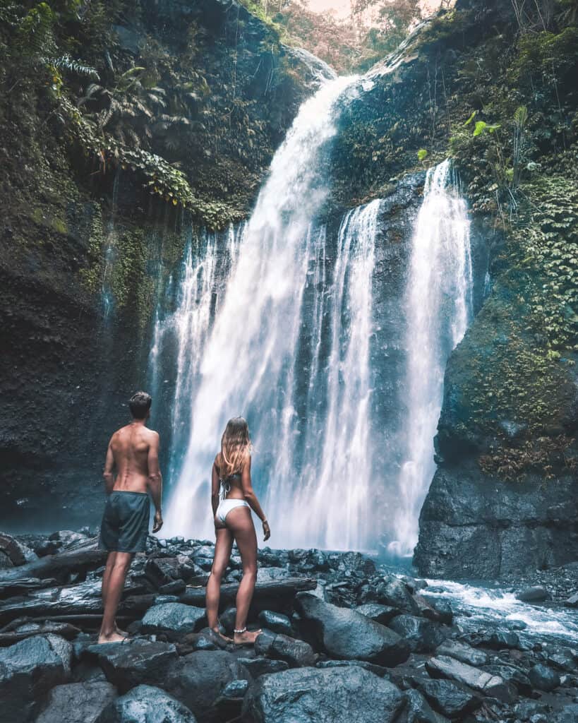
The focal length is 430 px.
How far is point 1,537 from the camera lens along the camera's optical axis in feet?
18.1

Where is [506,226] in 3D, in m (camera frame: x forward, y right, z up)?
(10.82, 5.43, 3.36)

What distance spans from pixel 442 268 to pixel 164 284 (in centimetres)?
854

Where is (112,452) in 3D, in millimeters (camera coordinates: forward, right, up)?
(4152, -1692, -877)

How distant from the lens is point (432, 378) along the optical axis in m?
12.2

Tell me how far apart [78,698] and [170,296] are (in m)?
12.2

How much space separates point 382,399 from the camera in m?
12.8

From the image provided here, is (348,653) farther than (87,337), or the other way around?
(87,337)

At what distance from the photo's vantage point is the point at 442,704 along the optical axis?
2.96 m

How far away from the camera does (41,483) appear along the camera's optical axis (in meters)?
10.6

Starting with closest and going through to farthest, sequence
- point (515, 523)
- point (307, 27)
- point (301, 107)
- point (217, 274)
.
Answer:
point (515, 523), point (217, 274), point (301, 107), point (307, 27)

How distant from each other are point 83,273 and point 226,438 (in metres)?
9.61

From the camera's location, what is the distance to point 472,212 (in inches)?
481

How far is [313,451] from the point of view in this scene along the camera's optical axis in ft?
43.0

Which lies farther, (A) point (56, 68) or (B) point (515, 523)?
(A) point (56, 68)

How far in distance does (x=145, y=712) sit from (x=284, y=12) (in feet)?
113

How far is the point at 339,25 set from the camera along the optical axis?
2831 centimetres

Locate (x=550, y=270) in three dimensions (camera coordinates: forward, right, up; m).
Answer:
(9.83, 5.94, 2.06)

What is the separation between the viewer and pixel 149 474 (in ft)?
13.4

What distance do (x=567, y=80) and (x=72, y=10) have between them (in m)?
14.1

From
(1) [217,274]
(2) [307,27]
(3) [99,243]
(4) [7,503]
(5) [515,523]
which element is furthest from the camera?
(2) [307,27]

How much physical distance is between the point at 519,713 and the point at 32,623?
384 cm

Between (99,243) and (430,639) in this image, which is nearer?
(430,639)
